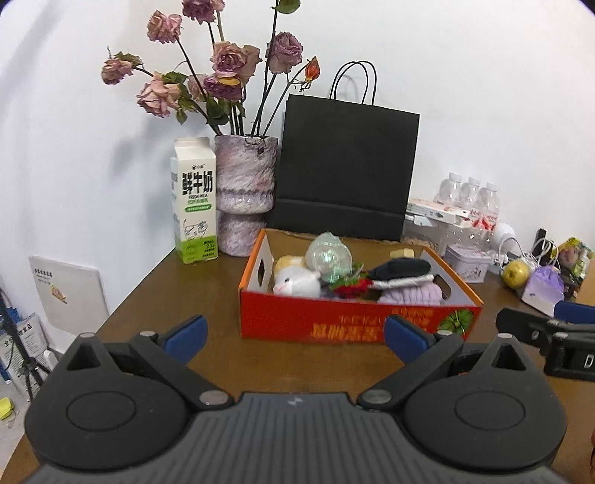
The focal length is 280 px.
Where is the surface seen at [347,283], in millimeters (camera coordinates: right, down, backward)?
(70, 47, -373)

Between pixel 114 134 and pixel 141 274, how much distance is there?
15.82 inches

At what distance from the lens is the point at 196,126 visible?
57.0cm

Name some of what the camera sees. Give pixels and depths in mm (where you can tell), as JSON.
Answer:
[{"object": "clear ball", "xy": [329, 257]}, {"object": "plush toy", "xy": [297, 281], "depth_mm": 358}, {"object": "black bag", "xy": [346, 175], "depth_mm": 498}, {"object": "desk", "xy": [193, 298], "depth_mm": 404}, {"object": "red box", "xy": [357, 324], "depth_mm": 320}]

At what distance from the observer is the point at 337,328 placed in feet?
1.061

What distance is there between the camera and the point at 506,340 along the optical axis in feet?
0.252

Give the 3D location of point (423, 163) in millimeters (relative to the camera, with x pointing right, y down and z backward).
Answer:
(301, -200, -587)

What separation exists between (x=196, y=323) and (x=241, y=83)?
383mm

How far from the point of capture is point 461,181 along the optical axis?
596 millimetres

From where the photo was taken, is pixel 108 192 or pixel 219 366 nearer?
pixel 219 366

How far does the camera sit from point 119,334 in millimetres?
299

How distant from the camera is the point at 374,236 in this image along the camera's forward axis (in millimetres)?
531

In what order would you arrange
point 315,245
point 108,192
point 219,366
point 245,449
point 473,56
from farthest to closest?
point 108,192 > point 473,56 > point 315,245 > point 219,366 > point 245,449

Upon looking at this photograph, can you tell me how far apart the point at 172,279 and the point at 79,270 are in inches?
22.38

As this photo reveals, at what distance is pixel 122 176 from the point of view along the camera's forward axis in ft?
2.002

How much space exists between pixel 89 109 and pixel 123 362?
806 mm

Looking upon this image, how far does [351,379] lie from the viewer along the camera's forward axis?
285mm

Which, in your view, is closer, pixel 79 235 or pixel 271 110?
pixel 271 110
